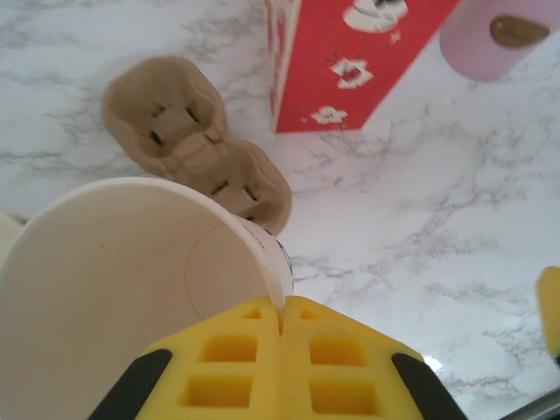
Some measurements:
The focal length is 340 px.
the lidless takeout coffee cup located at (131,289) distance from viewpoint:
0.147 m.
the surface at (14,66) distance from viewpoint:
0.414 m.
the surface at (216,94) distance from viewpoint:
0.336 m.
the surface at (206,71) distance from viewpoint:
0.427 m.
